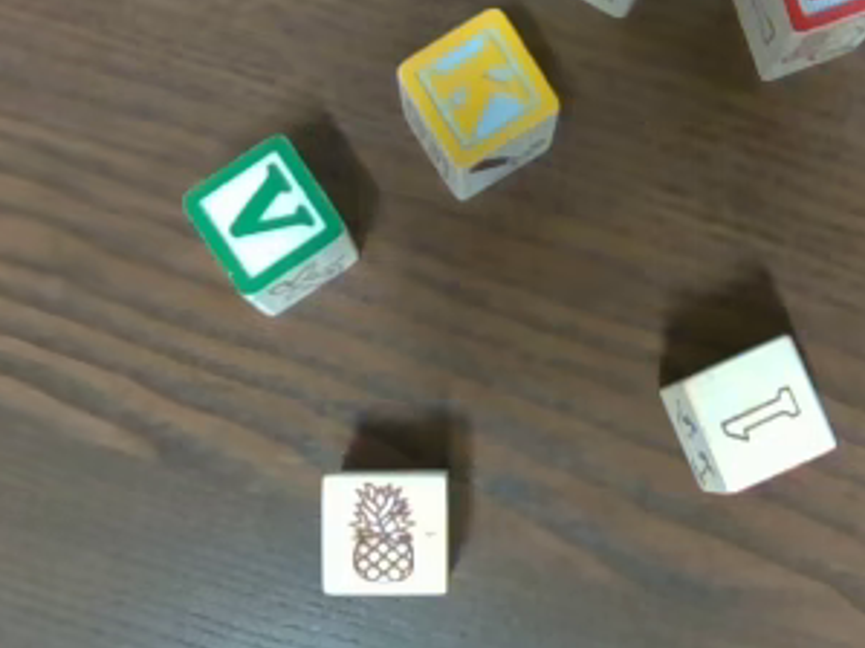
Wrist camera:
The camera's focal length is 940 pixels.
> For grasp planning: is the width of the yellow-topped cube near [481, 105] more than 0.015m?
yes
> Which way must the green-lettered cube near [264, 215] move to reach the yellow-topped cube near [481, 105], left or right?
right
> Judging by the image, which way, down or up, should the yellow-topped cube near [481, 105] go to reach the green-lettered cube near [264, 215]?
down
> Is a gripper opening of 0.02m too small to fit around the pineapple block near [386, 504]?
yes
